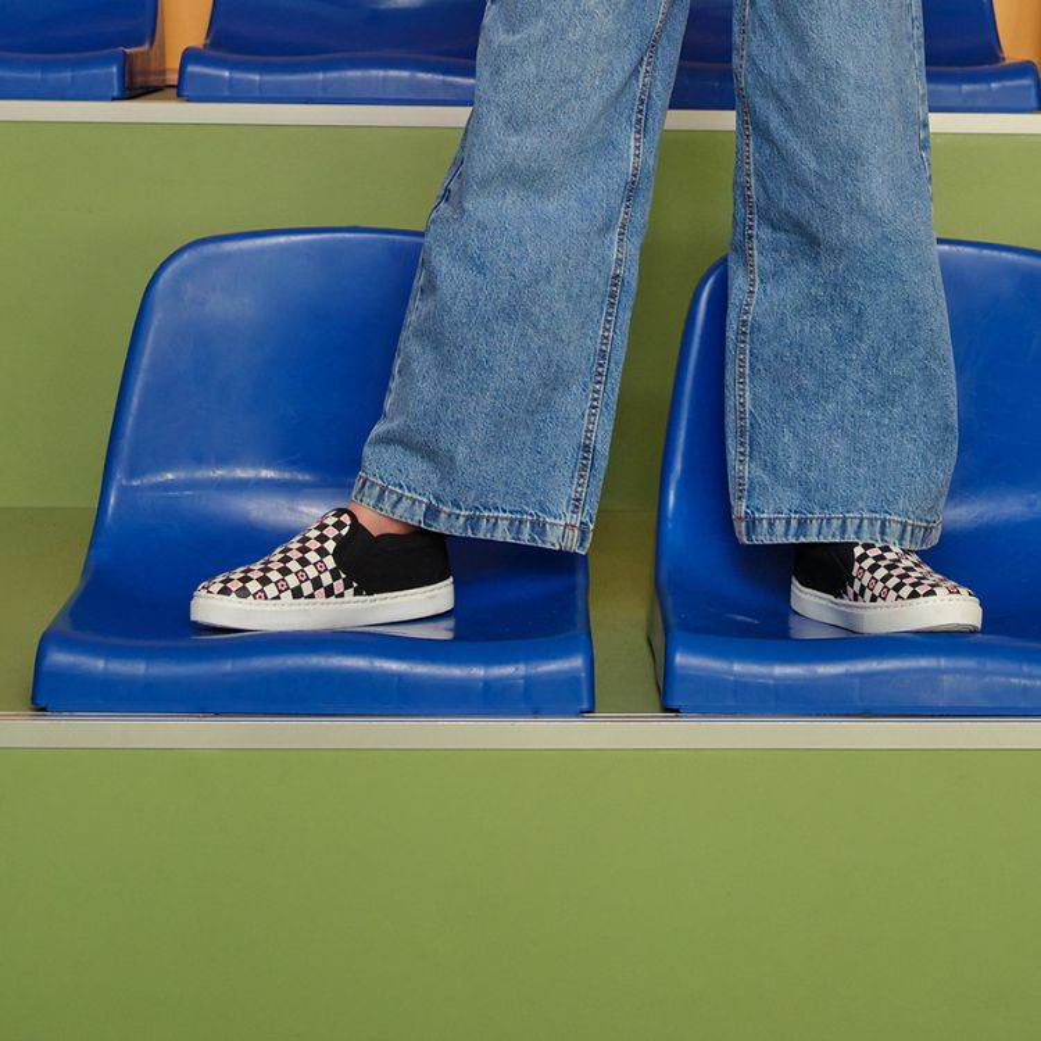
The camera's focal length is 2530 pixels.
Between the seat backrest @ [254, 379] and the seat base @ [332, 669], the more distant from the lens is the seat backrest.
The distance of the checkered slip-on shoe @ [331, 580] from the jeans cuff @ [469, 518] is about 0.12 m.
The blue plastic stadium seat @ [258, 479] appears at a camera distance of 2.34 m.
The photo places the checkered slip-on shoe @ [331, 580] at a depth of 2.06 m.
